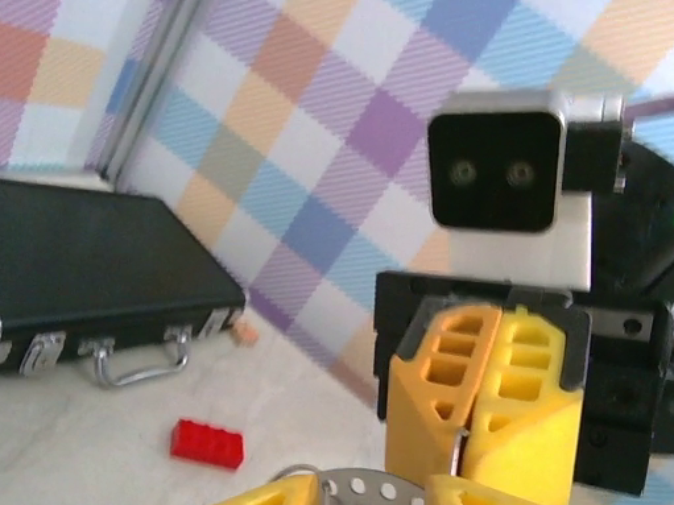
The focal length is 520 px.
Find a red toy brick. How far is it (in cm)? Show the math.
Location: (199, 443)
Endpoints: (171, 435), (243, 452)
Size in pixels = √((243 − 171)² + (452 − 435)²) = 74 px
Physical size ≈ 6.7 cm
Distance = focal length × physical size ÷ size in pixels = 520 × 6.7 ÷ 74 = 47.1 cm
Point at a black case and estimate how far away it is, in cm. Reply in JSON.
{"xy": [67, 273], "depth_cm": 46.2}
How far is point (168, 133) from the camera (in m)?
0.798
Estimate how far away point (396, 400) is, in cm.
13.8
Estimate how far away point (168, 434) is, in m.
0.475
